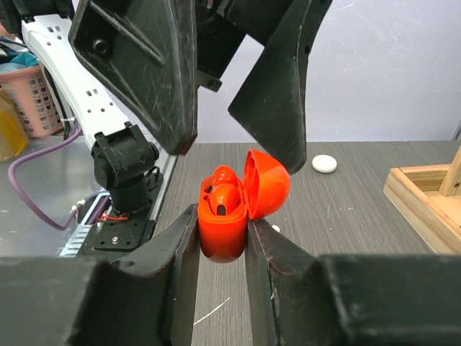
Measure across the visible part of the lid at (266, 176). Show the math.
Real span ≈ 2.7 cm
Opposite edges: (266, 153), (266, 215)
Span in pixels = 215 - 153 = 62 px
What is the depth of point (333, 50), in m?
0.628
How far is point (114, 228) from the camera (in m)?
0.454
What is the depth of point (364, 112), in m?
0.708
